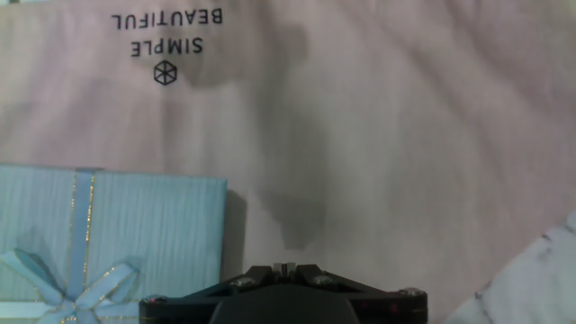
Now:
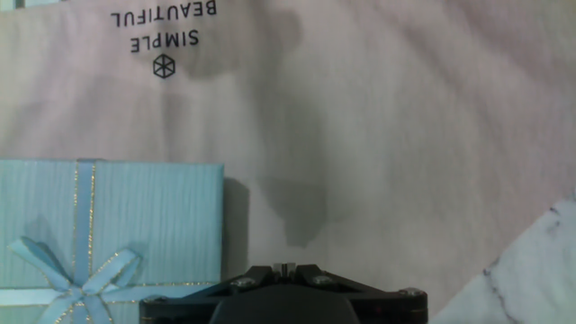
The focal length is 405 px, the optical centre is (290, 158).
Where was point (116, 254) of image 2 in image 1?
[113, 268]
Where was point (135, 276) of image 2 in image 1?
[131, 291]
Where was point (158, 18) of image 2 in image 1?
[162, 23]
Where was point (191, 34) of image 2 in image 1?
[194, 42]
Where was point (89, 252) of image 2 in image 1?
[84, 265]
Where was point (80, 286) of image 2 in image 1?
[73, 300]
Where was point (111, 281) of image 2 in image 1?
[106, 295]
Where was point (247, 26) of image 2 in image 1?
[252, 37]
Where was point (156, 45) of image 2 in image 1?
[157, 51]
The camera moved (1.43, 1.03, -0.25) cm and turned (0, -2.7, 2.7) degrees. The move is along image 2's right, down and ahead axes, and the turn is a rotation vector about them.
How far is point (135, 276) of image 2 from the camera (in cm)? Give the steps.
In image 1: (131, 291)
Lens distortion: small
With the camera's turn undone = (131, 291) rotated by (0, 2.7, -2.7) degrees = (159, 296)
Parallax in x = 159 − 135 = 24 px
Pixels from centre = 159 − 290 = -131 px
Depth = (focal length × move right − pixels from centre × move ahead) ÷ parallax = (405 × 1.43 − (-131) × (-0.25)) ÷ 24 = (579.15 − 32.75) ÷ 24 = 546.4 ÷ 24 = 22.8 cm
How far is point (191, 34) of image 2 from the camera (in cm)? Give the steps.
In image 1: (194, 42)
Lens distortion: small
With the camera's turn undone = (194, 42) rotated by (0, 2.7, -2.7) degrees = (209, 47)
Parallax in x = 209 − 191 = 18 px
Pixels from centre = 209 − 290 = -81 px
Depth = (focal length × move right − pixels from centre × move ahead) ÷ parallax = (405 × 1.43 − (-81) × (-0.25)) ÷ 18 = (579.15 − 20.25) ÷ 18 = 558.9 ÷ 18 = 31.0 cm
